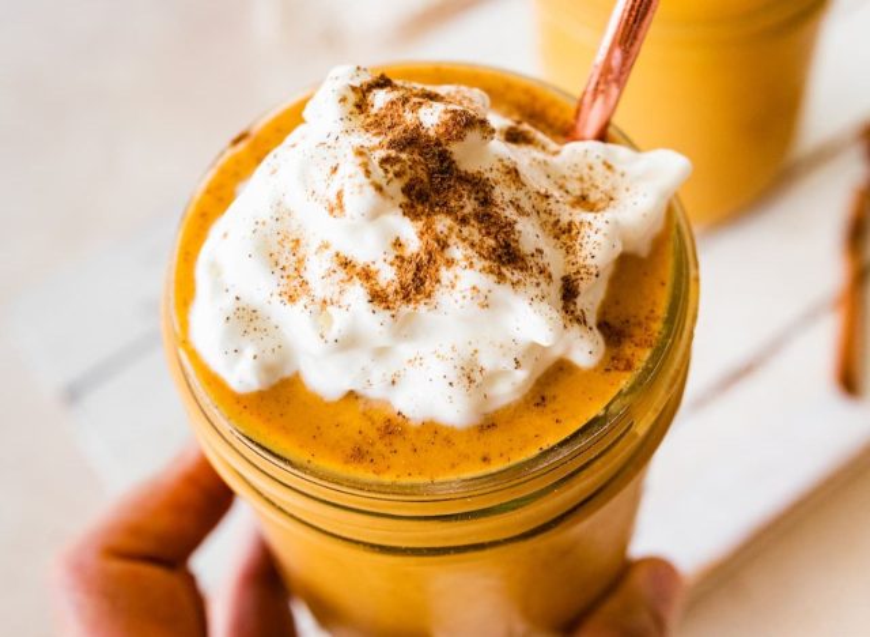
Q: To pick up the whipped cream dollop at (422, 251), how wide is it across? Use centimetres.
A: Best guess: 7.5 cm.
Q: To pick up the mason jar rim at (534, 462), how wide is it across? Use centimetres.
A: Best guess: 7.5 cm.
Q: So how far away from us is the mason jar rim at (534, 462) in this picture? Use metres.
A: Close to 0.233 m.
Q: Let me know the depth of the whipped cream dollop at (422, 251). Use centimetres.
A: 23.3 cm.
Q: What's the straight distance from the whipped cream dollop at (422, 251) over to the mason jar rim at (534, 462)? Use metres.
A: Roughly 0.036 m.
